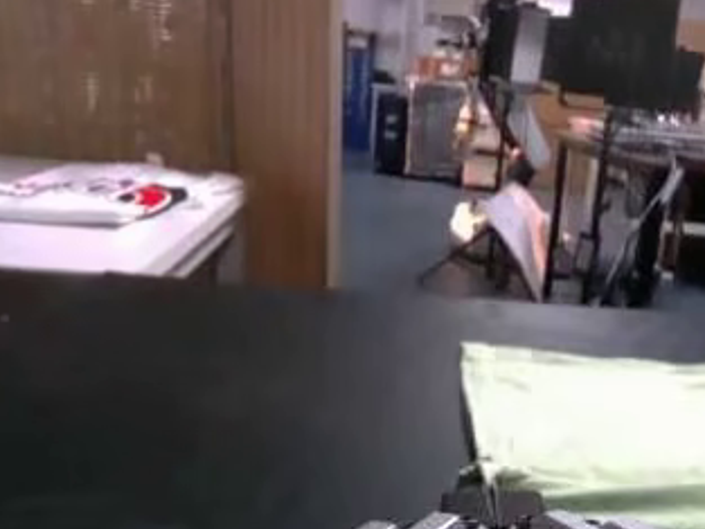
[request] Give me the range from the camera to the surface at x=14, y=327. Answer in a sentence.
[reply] It's about 0.51 m away.
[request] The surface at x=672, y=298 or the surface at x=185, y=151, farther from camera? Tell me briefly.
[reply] The surface at x=672, y=298, by depth.
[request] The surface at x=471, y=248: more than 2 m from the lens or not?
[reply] Yes.
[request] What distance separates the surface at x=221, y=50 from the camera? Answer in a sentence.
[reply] That's 1.41 m.
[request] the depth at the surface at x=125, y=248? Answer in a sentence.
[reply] The camera is 0.74 m from the surface at x=125, y=248.
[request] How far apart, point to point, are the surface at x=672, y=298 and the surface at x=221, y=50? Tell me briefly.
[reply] Close to 2.69 m.
